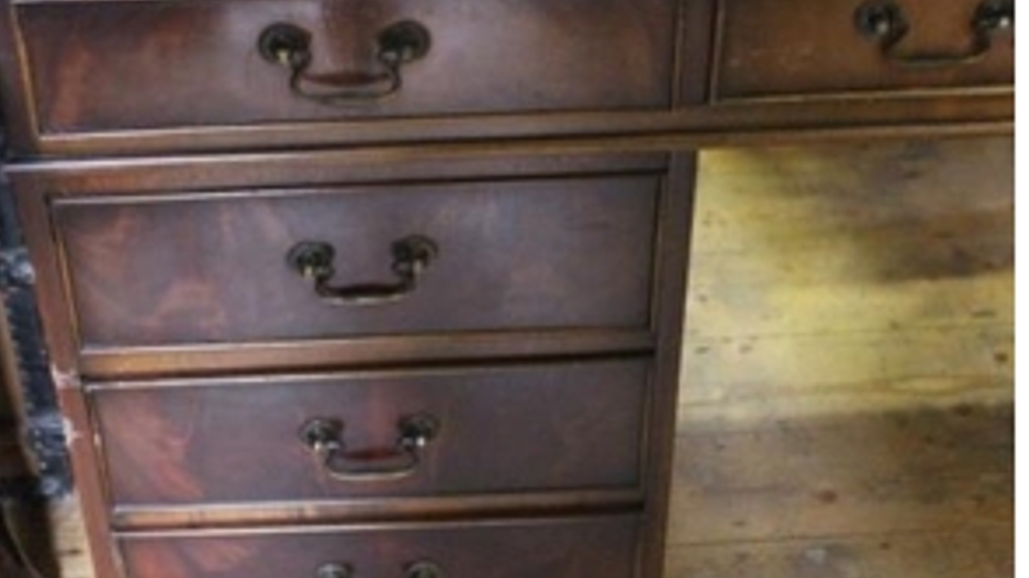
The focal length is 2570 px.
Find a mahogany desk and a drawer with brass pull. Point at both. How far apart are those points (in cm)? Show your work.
Mahogany desk: pixel (432, 43), depth ≈ 158.7 cm
Drawer with brass pull: pixel (337, 57), depth ≈ 159.0 cm
Gap across the image ≈ 5.9 cm
Depth gap = 159.0 − 158.7 = 0.3 cm
Straight-line distance = √(gap across the image² + depth gap²) = √(5.9² + 0.3²) = 5.9 cm
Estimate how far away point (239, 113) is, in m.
1.62
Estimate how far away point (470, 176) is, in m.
1.68
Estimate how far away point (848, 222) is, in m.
2.61
